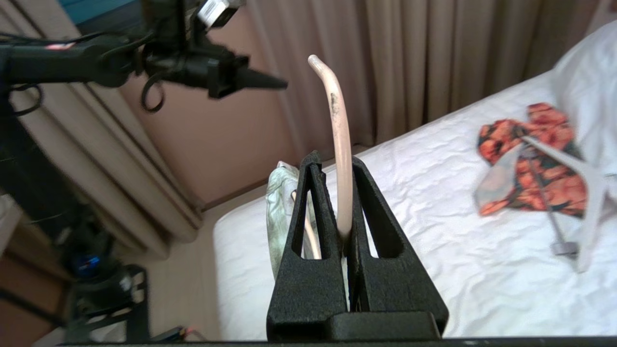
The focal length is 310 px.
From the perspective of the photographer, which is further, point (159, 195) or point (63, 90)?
point (159, 195)

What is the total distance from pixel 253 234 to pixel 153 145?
989 mm

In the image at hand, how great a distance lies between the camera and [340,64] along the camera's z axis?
1.791 m

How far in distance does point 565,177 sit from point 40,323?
7.371 ft

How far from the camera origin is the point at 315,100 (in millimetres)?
1904

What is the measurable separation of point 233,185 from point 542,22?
6.832 ft

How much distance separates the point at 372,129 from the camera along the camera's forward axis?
2.101m

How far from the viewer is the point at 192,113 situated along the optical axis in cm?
168.0

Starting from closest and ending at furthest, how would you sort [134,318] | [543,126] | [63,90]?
[134,318] < [543,126] < [63,90]

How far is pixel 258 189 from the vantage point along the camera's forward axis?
6.798 ft

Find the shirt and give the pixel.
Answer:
[279, 212]

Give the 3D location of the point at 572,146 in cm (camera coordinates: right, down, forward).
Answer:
(77.1, -8.3, 89.4)

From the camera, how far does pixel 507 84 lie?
1891mm

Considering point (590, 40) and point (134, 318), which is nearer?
point (134, 318)

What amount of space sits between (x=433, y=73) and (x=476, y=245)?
124.2 cm

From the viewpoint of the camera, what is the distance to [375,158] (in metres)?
1.132

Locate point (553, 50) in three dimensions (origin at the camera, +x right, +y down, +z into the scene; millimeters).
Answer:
(1444, -739, 1807)

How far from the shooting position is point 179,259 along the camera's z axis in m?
1.855
